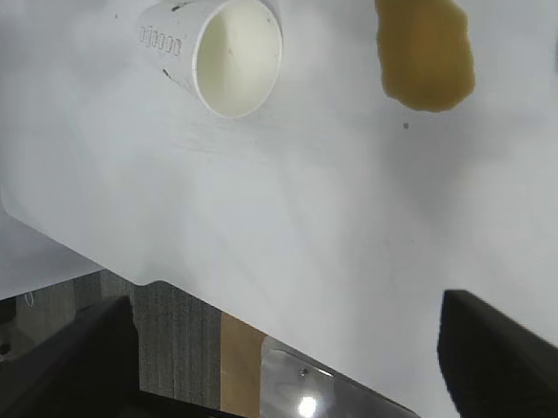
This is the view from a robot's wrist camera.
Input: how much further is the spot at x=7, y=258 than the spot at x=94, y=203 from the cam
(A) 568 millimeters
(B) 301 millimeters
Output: (B) 301 millimeters
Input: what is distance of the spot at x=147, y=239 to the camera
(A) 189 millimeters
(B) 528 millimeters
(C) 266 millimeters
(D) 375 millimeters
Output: (B) 528 millimeters
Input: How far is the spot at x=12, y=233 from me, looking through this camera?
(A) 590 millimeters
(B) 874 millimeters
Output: (B) 874 millimeters
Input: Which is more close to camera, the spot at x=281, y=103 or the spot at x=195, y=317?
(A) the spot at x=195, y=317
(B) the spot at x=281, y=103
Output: (B) the spot at x=281, y=103
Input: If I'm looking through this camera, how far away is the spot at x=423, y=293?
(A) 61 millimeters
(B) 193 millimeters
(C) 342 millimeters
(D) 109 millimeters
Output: (C) 342 millimeters
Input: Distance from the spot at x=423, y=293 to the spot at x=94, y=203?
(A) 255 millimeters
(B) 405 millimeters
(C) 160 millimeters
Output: (B) 405 millimeters
